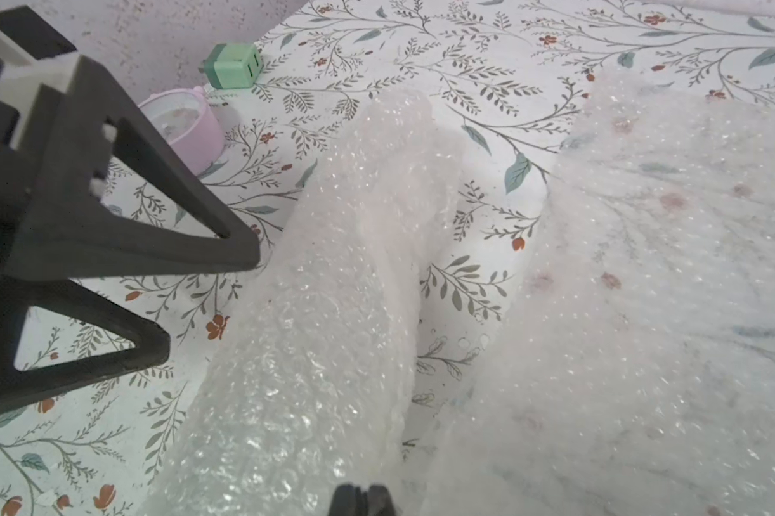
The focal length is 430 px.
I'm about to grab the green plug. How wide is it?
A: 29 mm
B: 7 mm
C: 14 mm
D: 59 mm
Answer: D: 59 mm
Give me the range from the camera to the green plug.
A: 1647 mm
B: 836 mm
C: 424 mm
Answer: C: 424 mm
